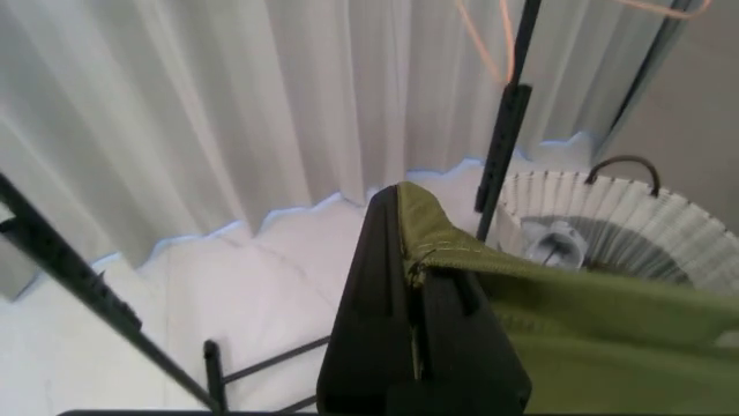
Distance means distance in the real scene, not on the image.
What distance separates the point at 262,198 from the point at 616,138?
139.8 cm

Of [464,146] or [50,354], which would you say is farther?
[464,146]

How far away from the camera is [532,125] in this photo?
150.6 centimetres

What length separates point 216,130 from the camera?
109.8cm

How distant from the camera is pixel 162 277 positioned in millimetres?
1263

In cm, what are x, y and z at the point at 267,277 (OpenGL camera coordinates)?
(-33.6, -22.9, -125.1)

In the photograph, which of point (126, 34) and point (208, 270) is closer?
point (126, 34)

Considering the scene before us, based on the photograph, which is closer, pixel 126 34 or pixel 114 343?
pixel 126 34

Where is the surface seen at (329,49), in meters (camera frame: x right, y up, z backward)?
(-0.109, 0.466, -1.074)

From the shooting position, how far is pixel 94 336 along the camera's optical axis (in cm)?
111.6

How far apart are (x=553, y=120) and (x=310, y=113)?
1.052 m

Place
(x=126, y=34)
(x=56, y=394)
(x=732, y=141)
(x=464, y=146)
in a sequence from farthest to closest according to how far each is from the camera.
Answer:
(x=464, y=146) → (x=732, y=141) → (x=56, y=394) → (x=126, y=34)

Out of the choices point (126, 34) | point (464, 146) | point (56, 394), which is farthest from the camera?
point (464, 146)

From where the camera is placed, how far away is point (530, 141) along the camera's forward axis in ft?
5.143

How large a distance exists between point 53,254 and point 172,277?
0.845 m

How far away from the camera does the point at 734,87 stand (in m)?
1.098

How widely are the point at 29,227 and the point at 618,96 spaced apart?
1.871 m

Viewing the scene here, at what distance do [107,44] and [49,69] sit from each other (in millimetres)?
155

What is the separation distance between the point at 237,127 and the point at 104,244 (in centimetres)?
63.3

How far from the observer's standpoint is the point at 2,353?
1.086 metres

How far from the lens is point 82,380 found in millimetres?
1027

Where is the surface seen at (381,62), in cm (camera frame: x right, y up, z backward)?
(4.4, 45.2, -114.2)

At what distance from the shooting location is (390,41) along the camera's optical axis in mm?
1097
